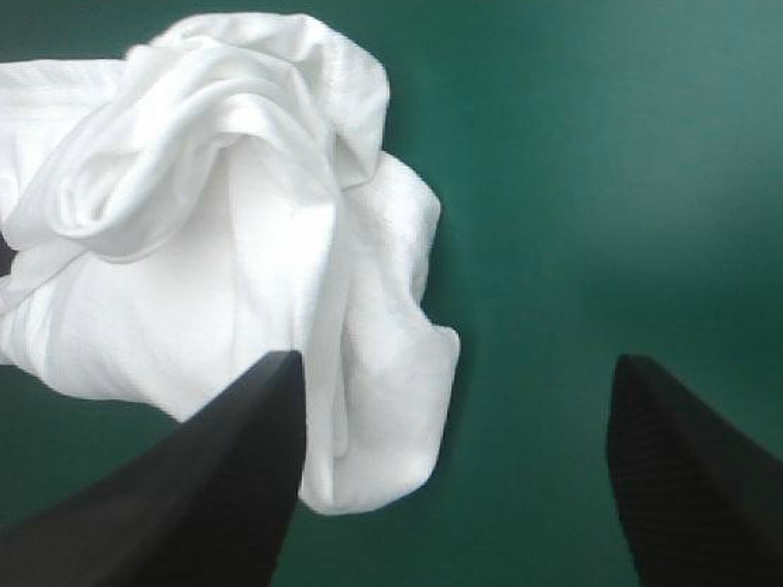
the T-shirt near (213,198) offset from the gripper tips along pointing direction ... 82 millimetres
claw alignment to the T-shirt near (213,198) ... Left 68 millimetres / up 10 millimetres
